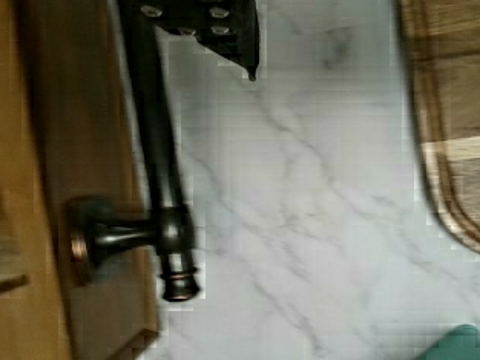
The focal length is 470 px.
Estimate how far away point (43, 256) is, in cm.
23.9
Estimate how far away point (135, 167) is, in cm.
35.8
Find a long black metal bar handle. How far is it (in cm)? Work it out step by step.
Position in the image: (172, 224)
Endpoints: (141, 147), (174, 142)
Size in the image = sqrt((174 - 141)^2 + (147 - 142)^2) = 33 px
Real size ≈ 2.0 cm
Distance from the camera = focal length * real size / size in the image = 470 * 2.0 / 33 = 28.5 cm
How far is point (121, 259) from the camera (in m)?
0.307
